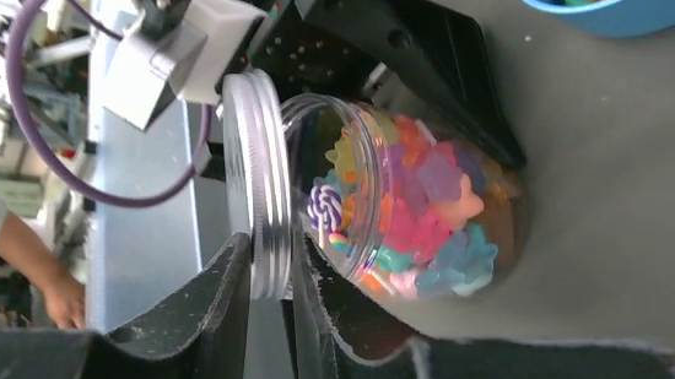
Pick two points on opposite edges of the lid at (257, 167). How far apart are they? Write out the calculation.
Physical size: about 7.7 cm
Opposite edges: (251, 70), (265, 296)
Size in pixels = sqrt((265 - 251)^2 + (296 - 70)^2) = 226 px
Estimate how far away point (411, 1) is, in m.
0.21
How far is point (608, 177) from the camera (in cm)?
18.8
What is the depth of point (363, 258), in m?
0.19
